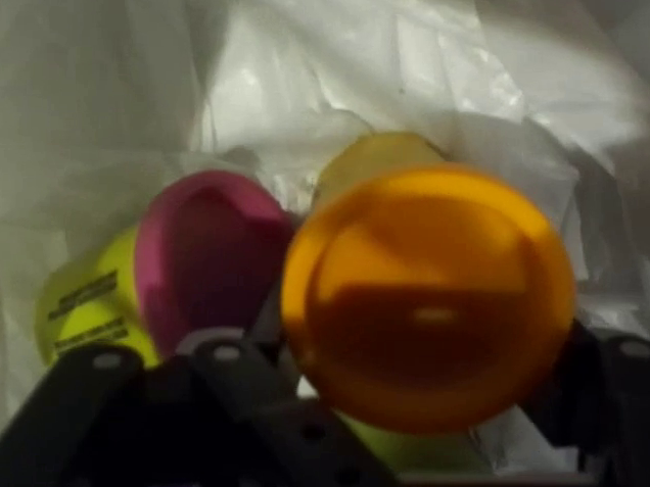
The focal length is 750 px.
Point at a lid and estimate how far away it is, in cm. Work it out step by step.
Pixel: (430, 275)
Edge pixels: (293, 353), (562, 246)
Apparent size = sqrt((562 - 293)^2 + (353 - 246)^2) = 289 px
Physical size ≈ 5.6 cm
Distance from the camera = focal length * physical size / apparent size = 750 * 5.6 / 289 = 14.5 cm
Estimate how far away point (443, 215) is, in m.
0.146
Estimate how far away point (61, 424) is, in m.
0.103
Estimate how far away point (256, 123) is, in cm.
20.2
